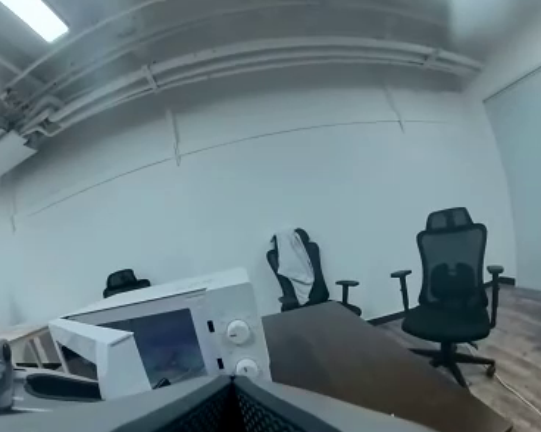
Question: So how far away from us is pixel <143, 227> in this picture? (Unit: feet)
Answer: 6.7

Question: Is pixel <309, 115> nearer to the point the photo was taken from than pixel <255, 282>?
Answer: no

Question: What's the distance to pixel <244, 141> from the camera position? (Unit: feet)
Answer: 7.4

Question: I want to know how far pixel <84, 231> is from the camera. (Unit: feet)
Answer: 6.5

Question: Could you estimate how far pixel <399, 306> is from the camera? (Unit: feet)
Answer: 7.0

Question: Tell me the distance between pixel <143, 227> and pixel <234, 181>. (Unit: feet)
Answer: 3.4

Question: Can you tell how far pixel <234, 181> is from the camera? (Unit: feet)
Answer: 7.2

